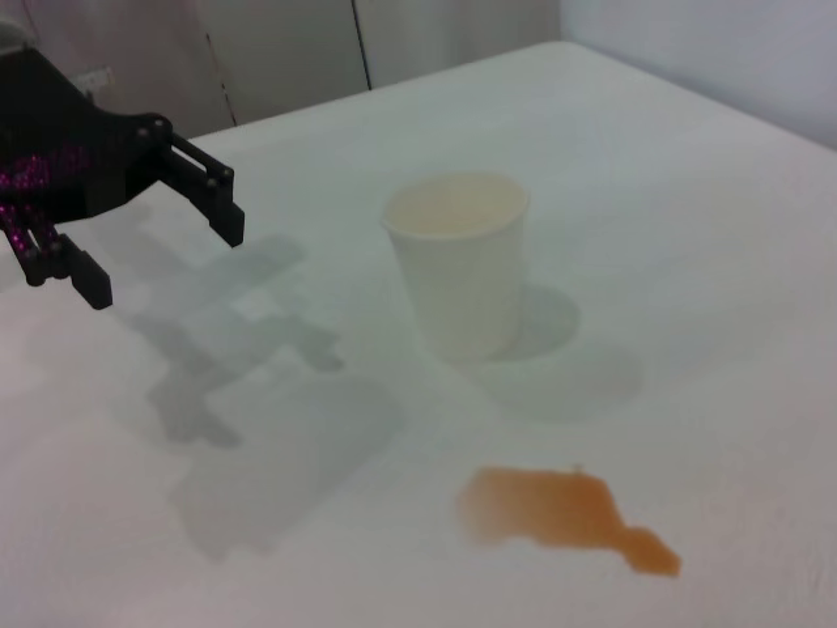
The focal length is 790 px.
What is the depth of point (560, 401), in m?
0.392
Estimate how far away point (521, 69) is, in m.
0.791
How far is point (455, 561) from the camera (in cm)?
32.2
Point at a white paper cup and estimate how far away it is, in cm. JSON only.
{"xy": [463, 278], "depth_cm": 38.5}
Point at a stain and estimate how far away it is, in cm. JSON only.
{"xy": [553, 509], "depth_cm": 33.8}
